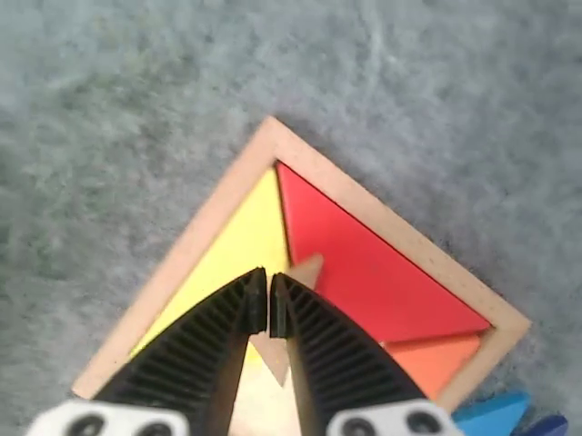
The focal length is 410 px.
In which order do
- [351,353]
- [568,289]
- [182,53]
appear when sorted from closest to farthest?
1. [351,353]
2. [182,53]
3. [568,289]

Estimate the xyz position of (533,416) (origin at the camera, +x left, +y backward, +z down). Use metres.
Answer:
(-0.103, -0.171, 0.085)

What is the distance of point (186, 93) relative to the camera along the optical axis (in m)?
0.14

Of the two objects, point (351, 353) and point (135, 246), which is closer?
point (351, 353)

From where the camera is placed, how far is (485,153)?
14.5 cm

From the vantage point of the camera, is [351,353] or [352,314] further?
[352,314]

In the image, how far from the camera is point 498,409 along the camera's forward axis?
0.16m

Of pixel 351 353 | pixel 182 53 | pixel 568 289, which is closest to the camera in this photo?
pixel 351 353

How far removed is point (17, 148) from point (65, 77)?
0.03 metres

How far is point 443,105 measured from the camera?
0.14 m

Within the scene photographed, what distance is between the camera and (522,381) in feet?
0.55

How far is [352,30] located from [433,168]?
0.05m

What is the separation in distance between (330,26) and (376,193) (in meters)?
0.06

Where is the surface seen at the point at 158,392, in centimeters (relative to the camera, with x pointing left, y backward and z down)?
(2.5, -8.0, 3.5)

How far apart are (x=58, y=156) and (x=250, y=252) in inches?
2.86

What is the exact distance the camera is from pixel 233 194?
0.14 metres

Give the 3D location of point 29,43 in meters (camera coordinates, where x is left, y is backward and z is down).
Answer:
(0.083, -0.133, -0.055)

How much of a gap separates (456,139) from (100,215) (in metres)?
0.13

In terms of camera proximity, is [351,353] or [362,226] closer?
[351,353]

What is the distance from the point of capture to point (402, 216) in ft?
0.49

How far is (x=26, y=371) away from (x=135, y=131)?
0.10 meters

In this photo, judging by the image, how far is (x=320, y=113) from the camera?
0.14m

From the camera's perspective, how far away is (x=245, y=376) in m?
0.16
